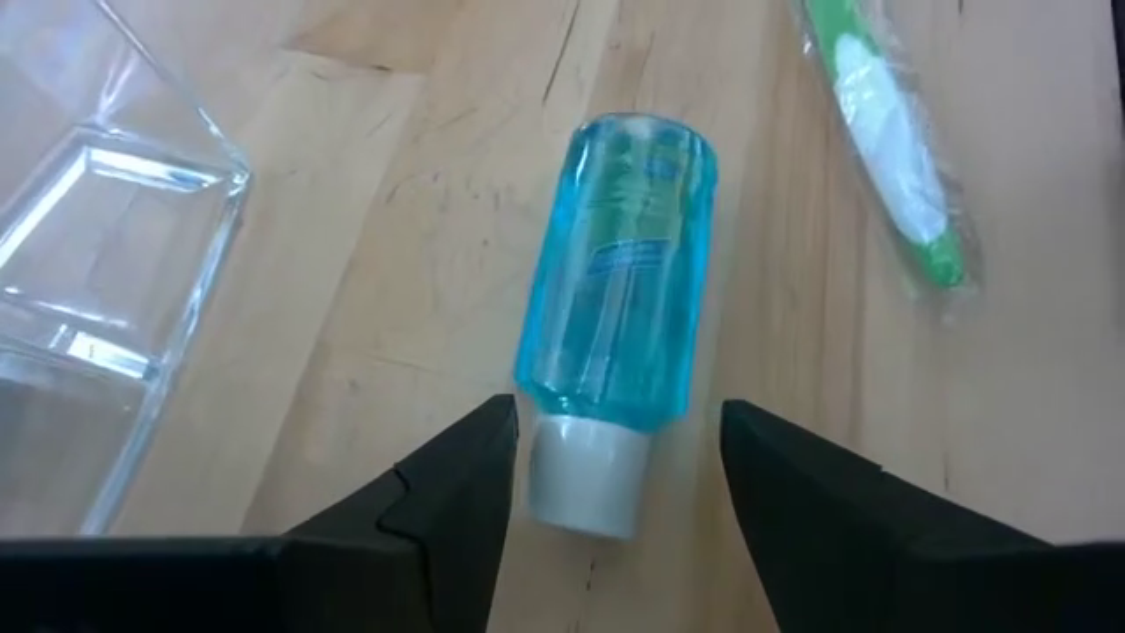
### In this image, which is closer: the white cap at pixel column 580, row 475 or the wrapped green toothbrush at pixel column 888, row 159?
The white cap

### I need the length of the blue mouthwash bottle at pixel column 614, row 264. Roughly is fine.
88 mm

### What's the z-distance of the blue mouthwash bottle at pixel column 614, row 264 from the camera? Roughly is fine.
114 mm

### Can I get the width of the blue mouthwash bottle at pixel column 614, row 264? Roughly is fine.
35 mm

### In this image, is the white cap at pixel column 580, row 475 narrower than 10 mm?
No

